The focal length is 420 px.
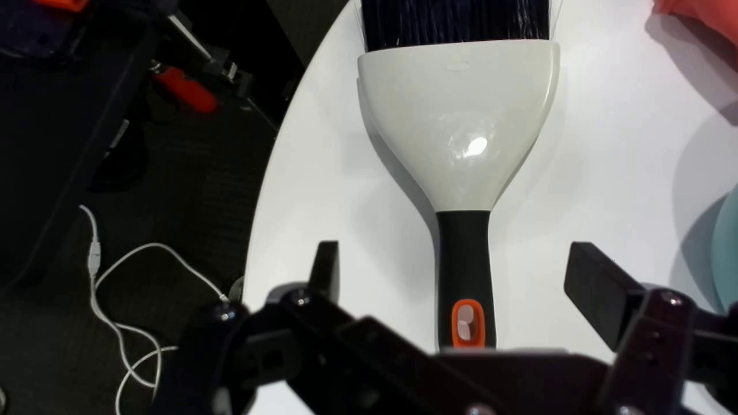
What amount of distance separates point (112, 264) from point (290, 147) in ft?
3.707

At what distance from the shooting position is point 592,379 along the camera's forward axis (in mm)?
87

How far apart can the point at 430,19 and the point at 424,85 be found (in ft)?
0.190

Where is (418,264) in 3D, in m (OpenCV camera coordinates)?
(0.033, 0.041, 0.309)

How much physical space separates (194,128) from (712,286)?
128.5 cm

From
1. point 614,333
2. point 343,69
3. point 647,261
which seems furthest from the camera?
point 343,69

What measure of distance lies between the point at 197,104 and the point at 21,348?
1.201 m

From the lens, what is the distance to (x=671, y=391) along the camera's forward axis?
0.074 m

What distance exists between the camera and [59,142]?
269mm

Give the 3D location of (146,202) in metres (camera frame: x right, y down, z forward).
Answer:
(-0.658, -0.021, 1.232)

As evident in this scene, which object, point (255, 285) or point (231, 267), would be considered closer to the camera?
point (255, 285)

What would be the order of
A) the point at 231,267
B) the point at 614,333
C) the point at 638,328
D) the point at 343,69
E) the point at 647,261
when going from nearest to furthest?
1. the point at 638,328
2. the point at 614,333
3. the point at 647,261
4. the point at 343,69
5. the point at 231,267

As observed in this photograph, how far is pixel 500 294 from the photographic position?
0.300 m

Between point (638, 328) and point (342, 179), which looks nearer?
point (638, 328)

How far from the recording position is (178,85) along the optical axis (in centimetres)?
39.3

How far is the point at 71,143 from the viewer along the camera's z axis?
0.268m

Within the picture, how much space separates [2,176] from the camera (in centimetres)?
27.2

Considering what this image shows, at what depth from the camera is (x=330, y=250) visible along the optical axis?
0.144m

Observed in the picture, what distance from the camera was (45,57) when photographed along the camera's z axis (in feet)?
0.894

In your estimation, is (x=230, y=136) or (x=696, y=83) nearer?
(x=696, y=83)

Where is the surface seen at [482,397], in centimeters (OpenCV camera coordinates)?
(1.9, 3.2, 7.3)

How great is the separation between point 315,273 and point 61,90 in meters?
0.256

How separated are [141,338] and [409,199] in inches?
43.86
